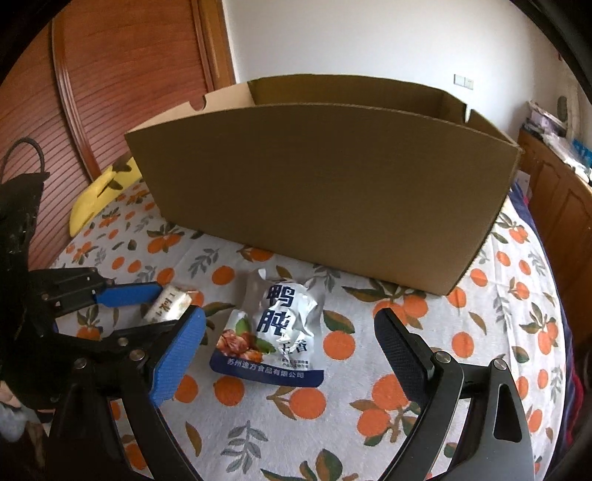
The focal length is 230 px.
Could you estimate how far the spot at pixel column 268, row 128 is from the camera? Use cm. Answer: 10.8 centimeters
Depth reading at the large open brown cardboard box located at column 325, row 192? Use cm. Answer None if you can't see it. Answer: 12.6 centimeters
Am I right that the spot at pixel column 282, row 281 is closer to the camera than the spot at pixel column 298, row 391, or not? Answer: no
